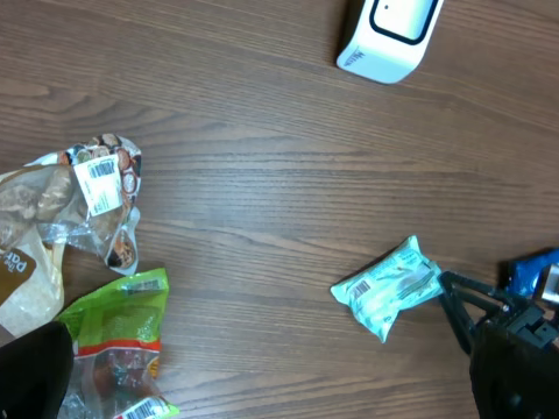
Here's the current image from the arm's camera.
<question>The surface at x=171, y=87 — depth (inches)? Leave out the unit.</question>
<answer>16.5</answer>
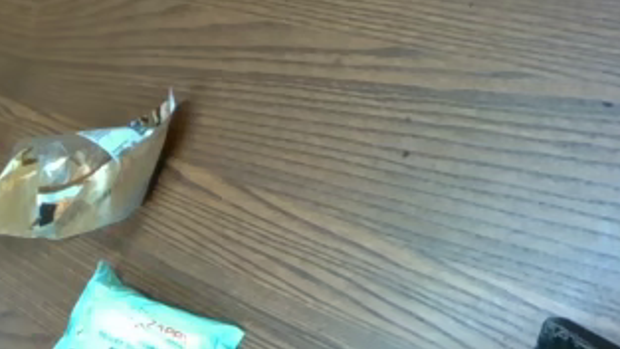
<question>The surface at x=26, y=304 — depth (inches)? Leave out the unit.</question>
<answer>19.9</answer>
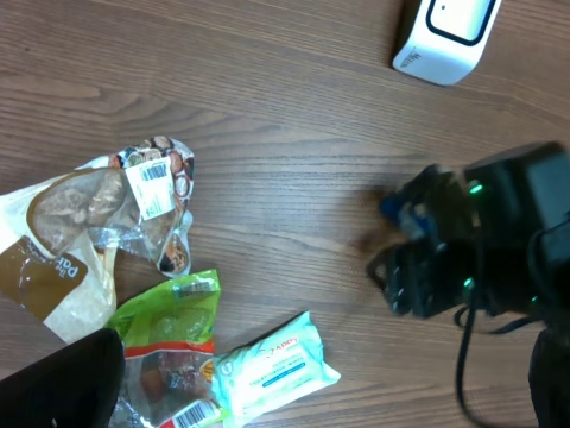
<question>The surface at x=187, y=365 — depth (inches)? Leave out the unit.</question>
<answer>15.4</answer>
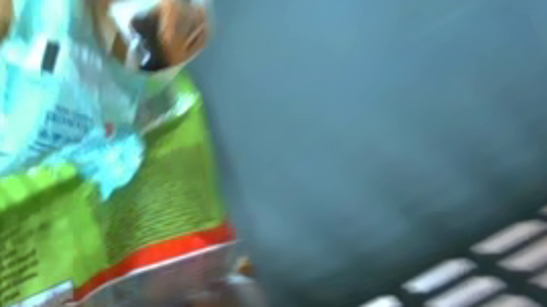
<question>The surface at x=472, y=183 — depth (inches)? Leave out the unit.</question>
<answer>13.4</answer>
